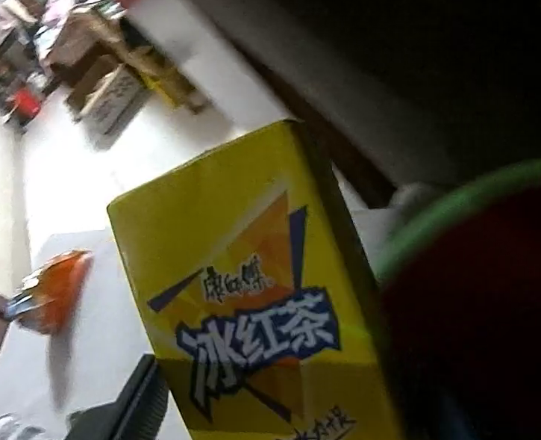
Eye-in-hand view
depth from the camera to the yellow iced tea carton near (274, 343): 0.4 feet
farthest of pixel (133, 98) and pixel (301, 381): pixel (133, 98)
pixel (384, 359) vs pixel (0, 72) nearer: pixel (384, 359)
